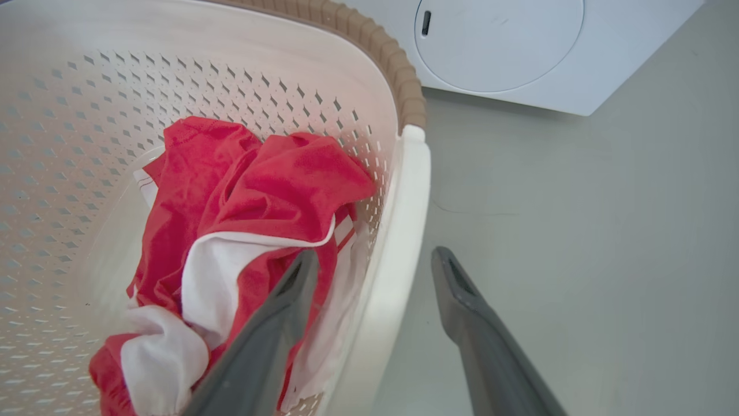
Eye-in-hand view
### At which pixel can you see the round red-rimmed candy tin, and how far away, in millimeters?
Can't see any round red-rimmed candy tin.

### Work out how far the spot at pixel (186,117) is from the camera's viewpoint. Give it in millimeters. Leave out the unit.
198

### Depth of the spot at pixel (150,52) from the viewer, in millimeters? Leave out the unit.
163

### Do you see a white washing machine anywhere?
Yes.

